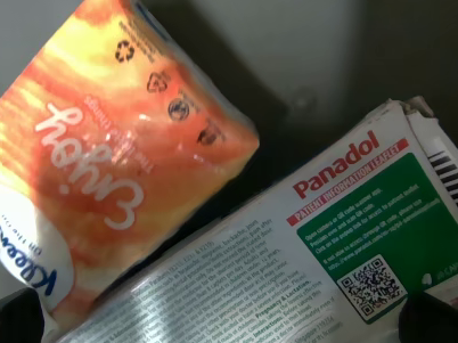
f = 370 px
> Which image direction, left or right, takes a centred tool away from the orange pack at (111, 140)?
right
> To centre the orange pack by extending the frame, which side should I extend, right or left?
left
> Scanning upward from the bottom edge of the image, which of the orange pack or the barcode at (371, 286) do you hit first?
the barcode
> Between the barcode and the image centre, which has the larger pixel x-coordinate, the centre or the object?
the object
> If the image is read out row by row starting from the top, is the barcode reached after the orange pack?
yes
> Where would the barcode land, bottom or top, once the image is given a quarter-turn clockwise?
bottom
